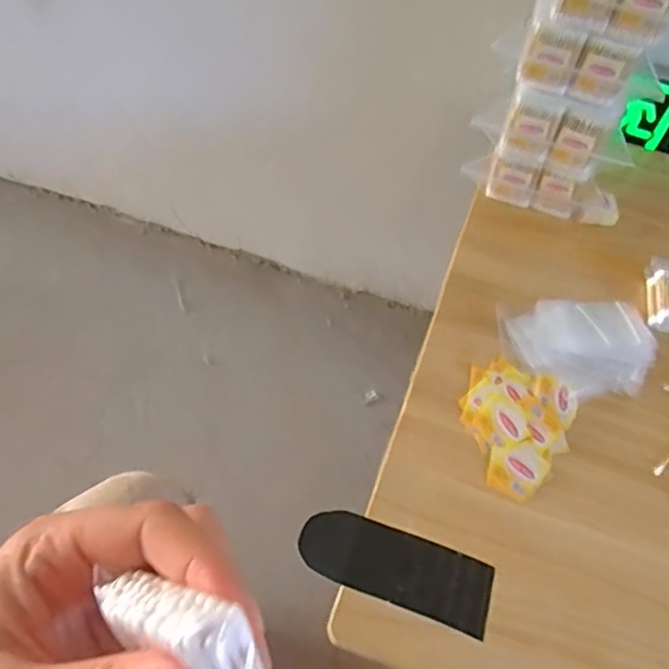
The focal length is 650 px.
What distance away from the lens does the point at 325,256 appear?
1394 mm

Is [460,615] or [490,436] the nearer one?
[460,615]

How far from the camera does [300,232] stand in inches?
54.53

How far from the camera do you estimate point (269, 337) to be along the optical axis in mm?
1327

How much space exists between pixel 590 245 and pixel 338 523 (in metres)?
0.48

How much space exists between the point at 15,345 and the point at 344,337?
2.113 feet

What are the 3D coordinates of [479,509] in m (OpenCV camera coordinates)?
(0.133, 0.161, 0.601)

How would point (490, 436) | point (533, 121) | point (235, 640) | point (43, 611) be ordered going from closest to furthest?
point (235, 640) < point (43, 611) < point (490, 436) < point (533, 121)

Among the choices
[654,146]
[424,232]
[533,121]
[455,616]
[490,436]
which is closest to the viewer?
[455,616]

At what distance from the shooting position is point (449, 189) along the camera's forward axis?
1268 millimetres

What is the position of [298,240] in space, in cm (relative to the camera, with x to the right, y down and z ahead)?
(-7.8, -20.0, 139.3)

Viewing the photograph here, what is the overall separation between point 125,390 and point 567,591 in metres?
0.94

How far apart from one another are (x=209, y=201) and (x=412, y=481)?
37.33 inches

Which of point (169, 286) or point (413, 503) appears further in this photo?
point (169, 286)

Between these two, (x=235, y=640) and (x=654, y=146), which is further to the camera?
(x=654, y=146)

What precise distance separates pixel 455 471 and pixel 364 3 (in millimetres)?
888

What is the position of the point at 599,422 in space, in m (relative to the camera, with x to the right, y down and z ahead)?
(0.270, 0.089, 0.663)

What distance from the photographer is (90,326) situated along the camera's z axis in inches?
51.14

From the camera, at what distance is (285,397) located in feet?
4.17

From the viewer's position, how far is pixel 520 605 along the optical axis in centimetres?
54.8

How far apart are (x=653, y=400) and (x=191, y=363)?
0.87m

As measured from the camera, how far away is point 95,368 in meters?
1.28

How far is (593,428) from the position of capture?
659 mm
